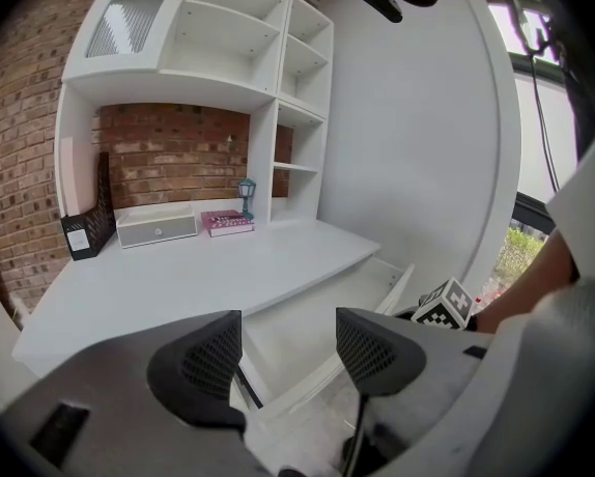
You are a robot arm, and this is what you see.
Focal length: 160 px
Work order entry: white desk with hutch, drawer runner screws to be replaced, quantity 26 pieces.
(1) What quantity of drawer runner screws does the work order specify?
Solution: 26 pieces
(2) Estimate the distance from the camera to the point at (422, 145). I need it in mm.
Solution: approximately 508 mm
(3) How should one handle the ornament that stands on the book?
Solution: It should be grasped gently around its body and lifted straight up so that it does not tip over.
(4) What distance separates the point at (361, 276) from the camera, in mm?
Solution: approximately 592 mm
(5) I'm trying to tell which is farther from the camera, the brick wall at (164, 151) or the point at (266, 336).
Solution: the brick wall at (164, 151)
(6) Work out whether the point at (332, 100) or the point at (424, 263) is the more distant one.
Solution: the point at (332, 100)
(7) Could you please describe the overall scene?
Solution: The photograph shows a white desk with a hutch of shelves, viewed from behind the two dark jaws of a gripper. A few items rest along the back of the desk, and a drawer beneath the desktop is open. Brickwork is visible behind the furniture, and daylight enters from the right.
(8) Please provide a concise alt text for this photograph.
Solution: A gripper faces a white desk with an open drawer and shelving above, set against a brick wall.
